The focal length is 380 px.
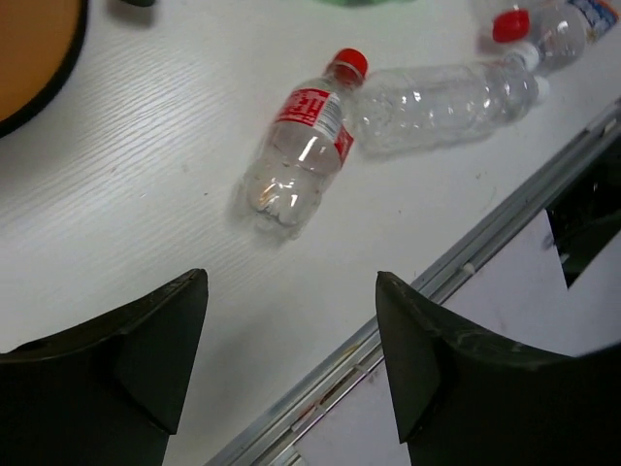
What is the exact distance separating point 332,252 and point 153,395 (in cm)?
24.9

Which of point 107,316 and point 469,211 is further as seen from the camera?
point 469,211

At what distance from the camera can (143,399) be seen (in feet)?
0.31

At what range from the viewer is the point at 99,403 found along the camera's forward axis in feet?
0.25

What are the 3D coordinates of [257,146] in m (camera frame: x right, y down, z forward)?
(-0.037, -0.073, 0.306)

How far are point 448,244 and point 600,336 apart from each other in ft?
1.05

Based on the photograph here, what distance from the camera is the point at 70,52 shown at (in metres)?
0.24

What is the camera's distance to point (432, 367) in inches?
3.21

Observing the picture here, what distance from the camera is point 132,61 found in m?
0.27

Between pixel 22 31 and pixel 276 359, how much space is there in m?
0.29

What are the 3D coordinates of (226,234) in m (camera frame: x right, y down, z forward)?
(-0.060, -0.002, 0.299)

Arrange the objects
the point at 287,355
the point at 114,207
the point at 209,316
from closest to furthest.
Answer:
1. the point at 114,207
2. the point at 209,316
3. the point at 287,355

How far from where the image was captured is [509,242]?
0.42 m

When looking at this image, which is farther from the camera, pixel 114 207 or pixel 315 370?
pixel 315 370

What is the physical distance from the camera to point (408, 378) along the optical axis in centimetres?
10.1

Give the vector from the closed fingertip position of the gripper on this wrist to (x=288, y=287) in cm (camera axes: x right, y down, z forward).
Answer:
(-0.7, 2.7, 17.4)

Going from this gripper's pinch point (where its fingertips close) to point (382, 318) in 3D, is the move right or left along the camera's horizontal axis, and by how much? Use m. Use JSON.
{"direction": "right", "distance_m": 0.034}

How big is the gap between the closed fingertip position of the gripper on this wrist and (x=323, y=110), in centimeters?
15.9

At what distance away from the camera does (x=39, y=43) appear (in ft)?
0.75

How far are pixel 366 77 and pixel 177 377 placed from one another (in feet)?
1.01

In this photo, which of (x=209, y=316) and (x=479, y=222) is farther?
(x=479, y=222)

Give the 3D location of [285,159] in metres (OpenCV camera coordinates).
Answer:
(-0.012, -0.053, 0.262)

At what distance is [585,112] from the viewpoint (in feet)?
1.56

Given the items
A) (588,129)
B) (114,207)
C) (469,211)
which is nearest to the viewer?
(114,207)

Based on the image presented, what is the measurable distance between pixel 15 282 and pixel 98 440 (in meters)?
0.22

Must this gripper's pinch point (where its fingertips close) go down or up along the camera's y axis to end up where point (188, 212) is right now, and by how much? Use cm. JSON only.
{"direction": "up", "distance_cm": 3.5}

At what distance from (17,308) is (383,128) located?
0.32 metres
